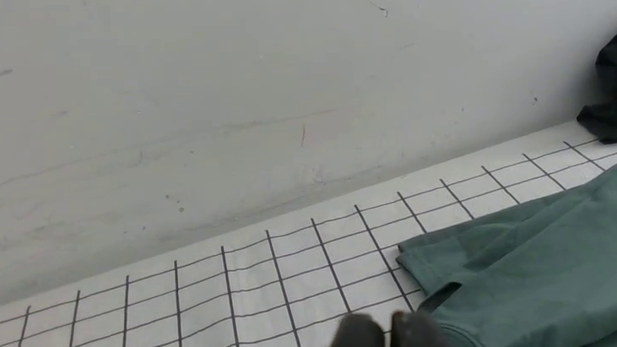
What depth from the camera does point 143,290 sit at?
0.760 metres

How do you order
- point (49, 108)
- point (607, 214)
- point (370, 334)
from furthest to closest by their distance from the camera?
point (49, 108) → point (607, 214) → point (370, 334)

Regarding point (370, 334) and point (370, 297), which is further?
point (370, 297)

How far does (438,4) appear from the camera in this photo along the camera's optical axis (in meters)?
0.779

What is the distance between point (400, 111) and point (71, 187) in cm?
34.5

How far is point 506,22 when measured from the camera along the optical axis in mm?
803

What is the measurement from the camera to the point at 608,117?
31.81 inches

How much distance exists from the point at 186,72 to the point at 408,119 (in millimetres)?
243

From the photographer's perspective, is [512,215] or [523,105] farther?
[523,105]

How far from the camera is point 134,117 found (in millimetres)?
759

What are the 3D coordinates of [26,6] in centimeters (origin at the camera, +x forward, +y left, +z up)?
(69.3, 24.5, 14.6)

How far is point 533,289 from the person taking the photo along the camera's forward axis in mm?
567

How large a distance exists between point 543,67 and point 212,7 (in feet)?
1.214

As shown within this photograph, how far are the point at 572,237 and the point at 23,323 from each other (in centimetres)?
51.5

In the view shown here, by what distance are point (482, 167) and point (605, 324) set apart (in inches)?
14.10

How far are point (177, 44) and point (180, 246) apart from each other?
22.0cm

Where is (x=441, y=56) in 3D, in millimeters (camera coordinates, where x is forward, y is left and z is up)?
(803, -141, 125)

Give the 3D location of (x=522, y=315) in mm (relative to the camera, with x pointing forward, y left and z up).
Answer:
(516, -148, -98)

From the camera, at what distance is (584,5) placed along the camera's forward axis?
32.05 inches

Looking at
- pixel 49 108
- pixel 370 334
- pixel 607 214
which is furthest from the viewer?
pixel 49 108

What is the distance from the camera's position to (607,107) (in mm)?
816

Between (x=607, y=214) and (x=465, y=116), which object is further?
(x=465, y=116)

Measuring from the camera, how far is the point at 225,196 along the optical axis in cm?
81.8
